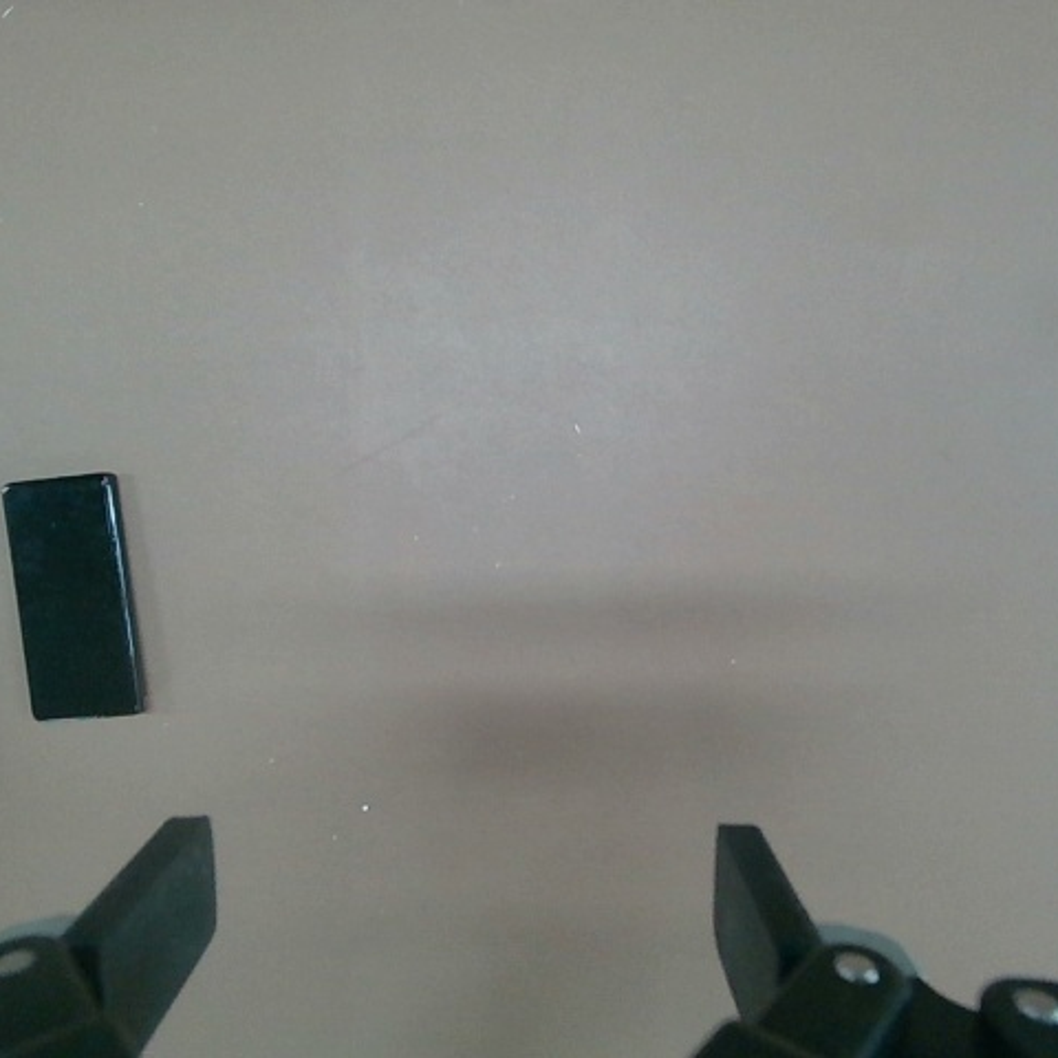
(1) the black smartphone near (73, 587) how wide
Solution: 0.075m
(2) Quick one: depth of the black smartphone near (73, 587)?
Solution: 0.544m
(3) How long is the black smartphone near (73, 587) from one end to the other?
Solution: 0.153m
